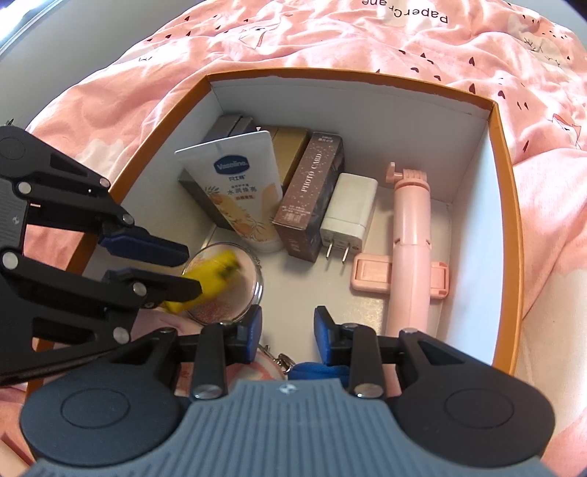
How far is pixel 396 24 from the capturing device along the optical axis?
34.1cm

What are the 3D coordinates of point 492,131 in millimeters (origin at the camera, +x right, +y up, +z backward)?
(124, 70, -121)

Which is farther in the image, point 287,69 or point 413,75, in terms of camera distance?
point 413,75

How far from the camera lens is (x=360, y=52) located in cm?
25.7

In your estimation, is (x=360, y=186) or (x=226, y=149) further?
(x=360, y=186)

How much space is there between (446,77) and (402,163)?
0.623ft

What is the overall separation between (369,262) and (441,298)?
6.3cm

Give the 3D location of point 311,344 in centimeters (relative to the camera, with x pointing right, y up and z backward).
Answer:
(1.7, -7.1, -19.3)

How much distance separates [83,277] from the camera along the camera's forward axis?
8.7 centimetres

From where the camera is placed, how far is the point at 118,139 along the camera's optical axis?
28.7 centimetres

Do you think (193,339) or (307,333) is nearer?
(193,339)

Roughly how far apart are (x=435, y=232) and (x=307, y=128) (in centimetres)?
13.5

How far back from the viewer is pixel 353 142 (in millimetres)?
203

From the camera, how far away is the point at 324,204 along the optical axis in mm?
197

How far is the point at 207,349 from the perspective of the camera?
0.260ft

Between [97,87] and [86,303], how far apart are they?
0.394m

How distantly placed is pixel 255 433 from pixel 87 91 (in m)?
0.483

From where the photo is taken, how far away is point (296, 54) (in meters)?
0.286

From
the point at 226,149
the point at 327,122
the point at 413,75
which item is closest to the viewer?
the point at 226,149

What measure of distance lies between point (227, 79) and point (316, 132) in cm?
8.4

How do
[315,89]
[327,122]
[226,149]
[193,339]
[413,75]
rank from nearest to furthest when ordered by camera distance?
[193,339] < [226,149] < [315,89] < [327,122] < [413,75]

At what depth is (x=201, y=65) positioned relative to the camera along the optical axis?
306 millimetres

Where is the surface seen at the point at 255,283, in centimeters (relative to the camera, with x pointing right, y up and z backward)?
(-2.5, -2.7, -21.2)
